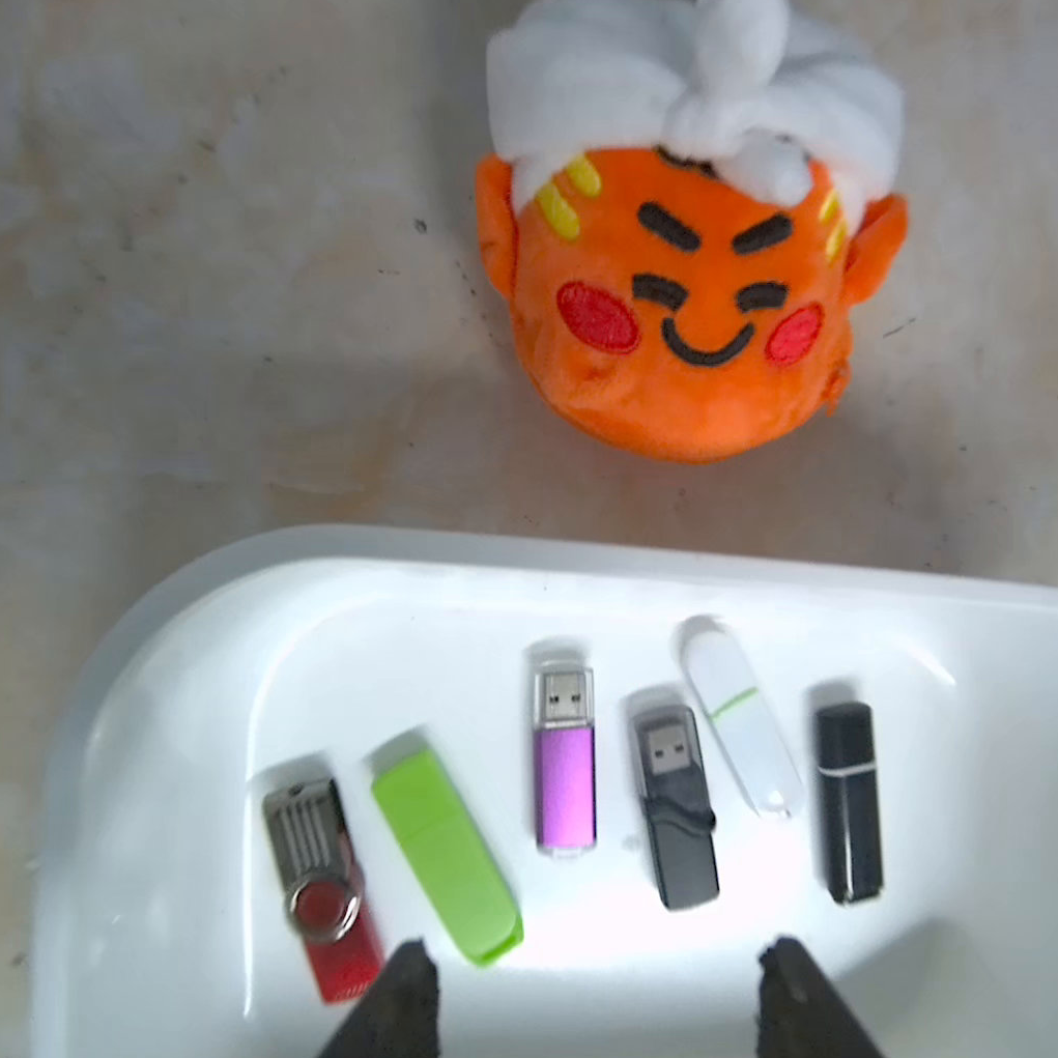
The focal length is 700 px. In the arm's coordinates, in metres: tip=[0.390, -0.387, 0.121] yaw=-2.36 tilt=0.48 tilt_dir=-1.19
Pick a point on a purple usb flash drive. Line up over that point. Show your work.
Purple usb flash drive: at (563, 733)
Going straight down, the gripper lands at: (558, 768)
Error right in the image ≈ 0.001 m
Error up in the image ≈ 0.008 m
Image right, in the arm's axes = (cos(yaw), sin(yaw)) = (cos(-2.36), sin(-2.36)) = (-0.710, -0.704)
Image up, in the arm's axes = (-sin(yaw), cos(yaw)) = (0.704, -0.710)
Move = error right * image right + error up * image up = 0.001 * (-0.710, -0.704) + 0.008 * (0.704, -0.710) = (0.005, -0.006) m
Target = tip + move = (0.390, -0.387) + (0.005, -0.006) = (0.395, -0.393) m
Distance to move = sqrt(0.005^2 + (-0.006)^2) = 0.008 m
Already lined up (within 0.02 m)? 0.008 < 0.02, so yes
